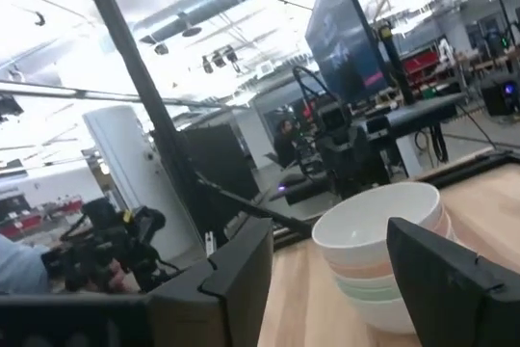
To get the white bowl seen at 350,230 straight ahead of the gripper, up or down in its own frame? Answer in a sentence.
In the end effector's frame, the vertical direction toward the white bowl seen at 350,230 is down.

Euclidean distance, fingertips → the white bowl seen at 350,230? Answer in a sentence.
The separation between the fingertips and the white bowl seen at 350,230 measures 0.307 m.

